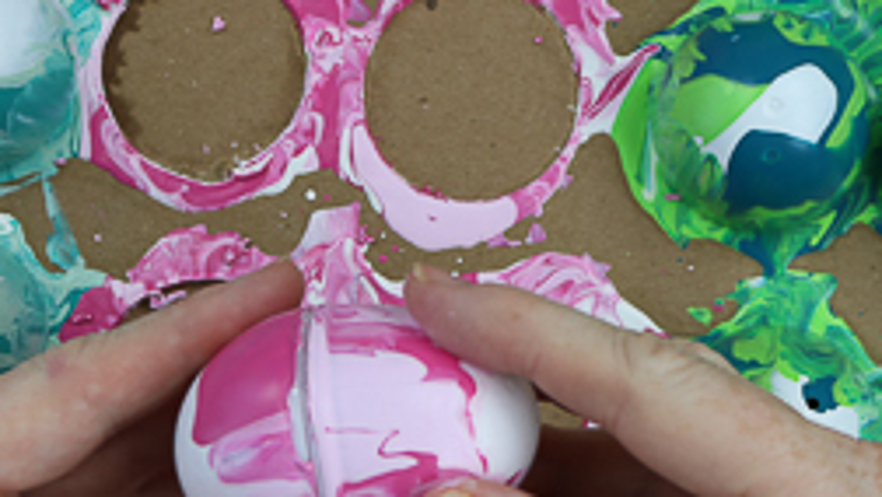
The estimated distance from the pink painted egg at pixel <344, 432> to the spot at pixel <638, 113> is 4 inches.
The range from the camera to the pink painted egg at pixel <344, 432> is 10 inches.
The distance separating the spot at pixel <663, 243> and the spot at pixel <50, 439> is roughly 5 inches.
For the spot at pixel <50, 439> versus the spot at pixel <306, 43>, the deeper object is the spot at pixel <306, 43>.
